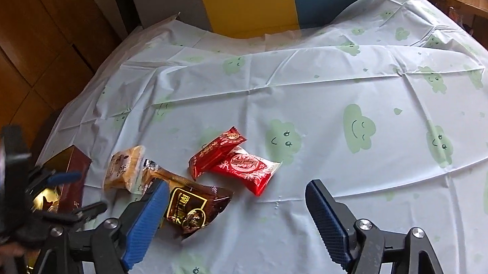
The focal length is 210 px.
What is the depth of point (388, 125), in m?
0.21
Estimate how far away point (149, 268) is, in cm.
18.7
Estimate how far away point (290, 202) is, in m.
0.20
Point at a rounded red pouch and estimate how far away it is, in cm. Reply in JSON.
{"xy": [250, 167], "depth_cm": 21.9}
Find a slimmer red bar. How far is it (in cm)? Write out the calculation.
Position in the image: (217, 151)
Edges: (189, 170), (239, 133)
Size in pixels = sqrt((239 - 189)^2 + (170 - 133)^2) = 62 px
Physical size: about 7.7 cm
Depth = focal length * physical size / size in pixels = 210 * 7.7 / 62 = 26.1 cm
